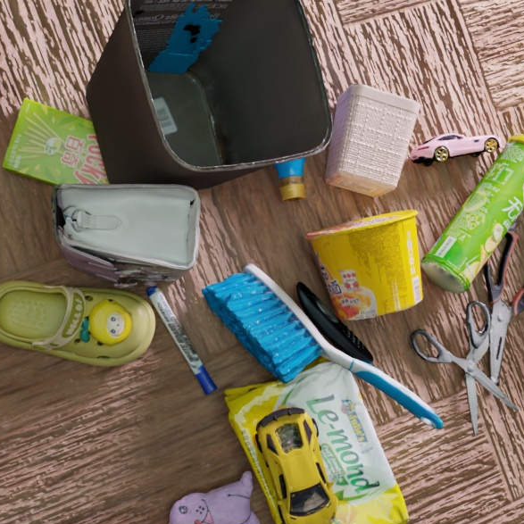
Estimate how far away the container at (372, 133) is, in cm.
101.5
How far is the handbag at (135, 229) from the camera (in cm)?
88.4
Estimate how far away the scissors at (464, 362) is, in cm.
107.0
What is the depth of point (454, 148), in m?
1.044
